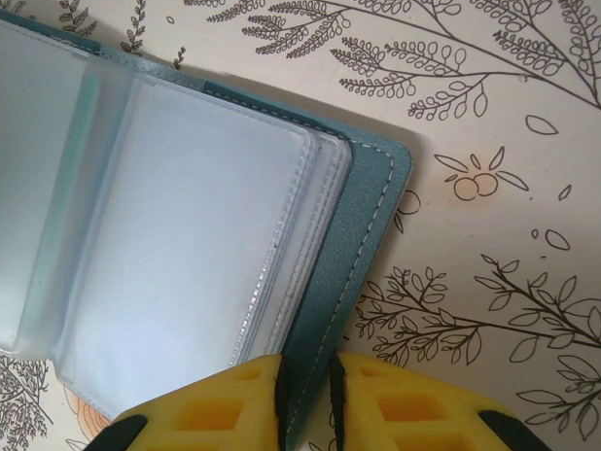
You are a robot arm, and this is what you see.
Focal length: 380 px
Find the depth of the surface at (351, 347). I need it in centimeters. Answer in JSON. Answer: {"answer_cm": 9.3}
What depth would a depth sensor at the camera report for the surface at (158, 74), in centimeters? Answer in JSON. Answer: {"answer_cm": 11.0}
Is the surface at (459, 426) in front of the surface at (275, 210), as seen from the camera? Answer in JSON. Answer: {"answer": true}
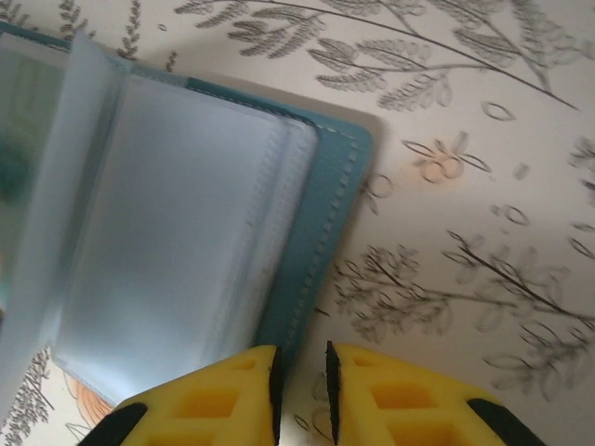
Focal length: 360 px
Find the depth of the surface at (394, 57). I need it in centimeters. Answer in JSON. Answer: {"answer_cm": 8.9}
What depth would a depth sensor at the camera report for the surface at (114, 84), in centimeters? Answer in JSON. Answer: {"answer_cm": 10.9}
